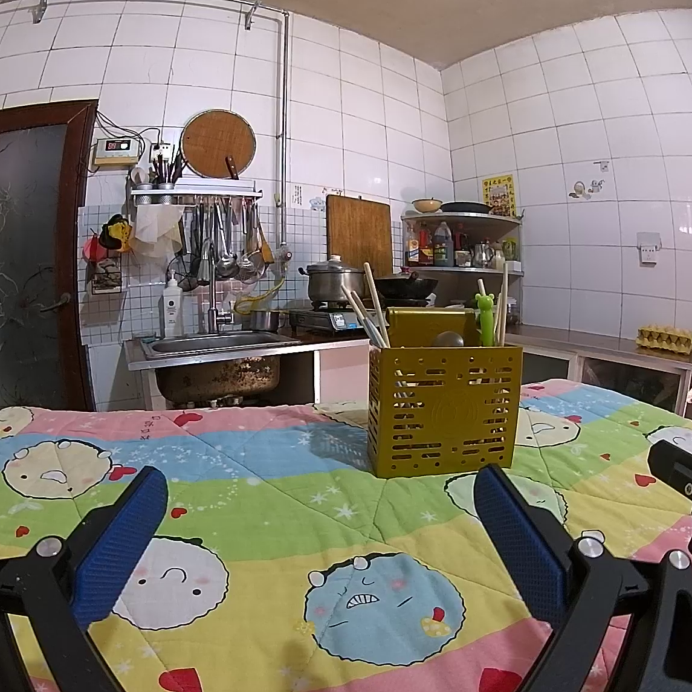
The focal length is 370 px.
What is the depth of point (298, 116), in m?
1.675
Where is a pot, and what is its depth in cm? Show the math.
Location: (330, 275)
Opposite edges: (307, 291), (363, 271)
Size in the image = √((363 - 307)² + (291 - 271)²) = 59 px
Real size ≈ 24.9 cm
Distance = focal length · real size / size in the image = 370 · 24.9 / 59 = 156.2 cm
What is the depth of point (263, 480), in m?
0.347
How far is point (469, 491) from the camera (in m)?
0.309
